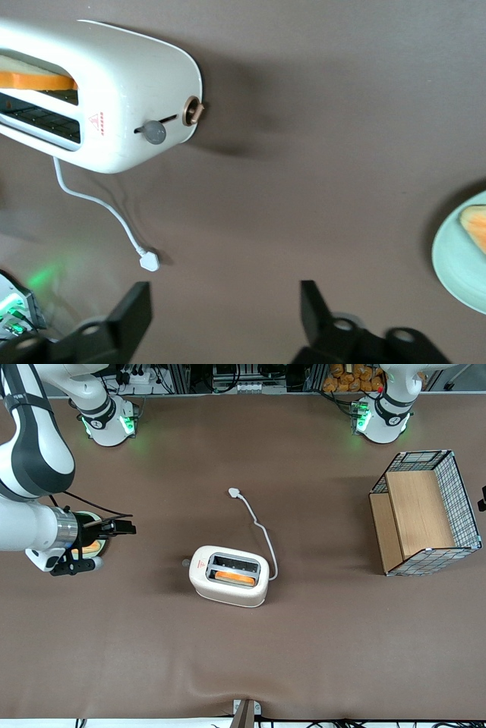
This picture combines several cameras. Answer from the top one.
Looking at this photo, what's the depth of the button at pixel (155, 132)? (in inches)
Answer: The camera is 11.2 in from the button at pixel (155, 132).
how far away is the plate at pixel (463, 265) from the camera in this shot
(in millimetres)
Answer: It's 369 mm away.
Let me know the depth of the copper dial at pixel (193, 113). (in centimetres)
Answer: About 37.4 cm.
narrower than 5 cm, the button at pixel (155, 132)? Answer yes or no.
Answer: yes
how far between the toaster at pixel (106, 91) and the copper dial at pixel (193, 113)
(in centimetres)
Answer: That's roughly 12.5 cm.
